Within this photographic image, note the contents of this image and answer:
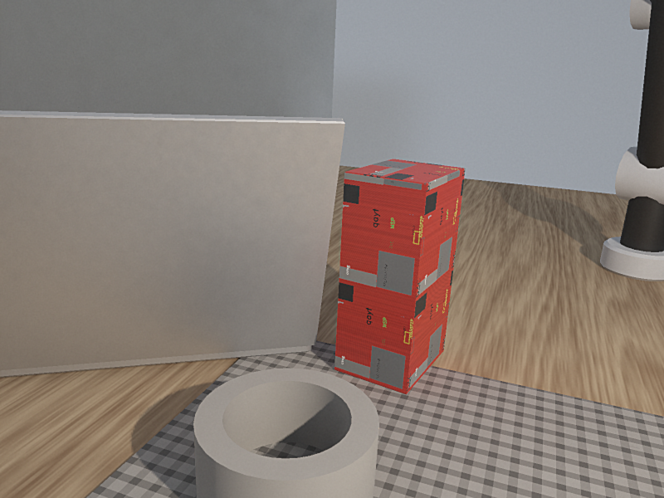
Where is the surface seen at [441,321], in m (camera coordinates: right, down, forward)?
(0.095, 0.064, 0.485)

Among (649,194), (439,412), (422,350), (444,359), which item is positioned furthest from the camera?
(649,194)

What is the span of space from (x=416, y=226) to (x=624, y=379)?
0.25 meters

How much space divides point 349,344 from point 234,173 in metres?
0.17

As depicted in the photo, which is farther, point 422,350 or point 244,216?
point 422,350

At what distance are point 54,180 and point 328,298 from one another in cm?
33.6

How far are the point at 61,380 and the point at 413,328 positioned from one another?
11.18 inches

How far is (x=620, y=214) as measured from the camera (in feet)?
3.53

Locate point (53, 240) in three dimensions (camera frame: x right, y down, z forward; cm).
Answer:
(-19.1, -0.6, 38.1)

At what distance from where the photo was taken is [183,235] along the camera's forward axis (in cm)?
40.1

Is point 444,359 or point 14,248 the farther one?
point 444,359

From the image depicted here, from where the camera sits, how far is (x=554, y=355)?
520mm

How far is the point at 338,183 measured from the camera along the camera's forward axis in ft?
4.10

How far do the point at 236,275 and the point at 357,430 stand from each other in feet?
0.55

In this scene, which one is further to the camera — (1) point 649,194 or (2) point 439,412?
(1) point 649,194

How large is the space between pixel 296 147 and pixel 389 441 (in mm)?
213

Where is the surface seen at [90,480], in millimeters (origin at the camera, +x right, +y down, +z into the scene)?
(-149, 142, 342)

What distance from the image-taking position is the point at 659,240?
72.3 cm

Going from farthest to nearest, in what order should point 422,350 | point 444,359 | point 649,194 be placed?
point 649,194 > point 444,359 > point 422,350

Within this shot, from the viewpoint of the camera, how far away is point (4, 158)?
34.1cm

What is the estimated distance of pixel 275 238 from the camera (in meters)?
0.42

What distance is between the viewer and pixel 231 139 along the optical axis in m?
0.37

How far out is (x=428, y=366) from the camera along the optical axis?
47.9 cm
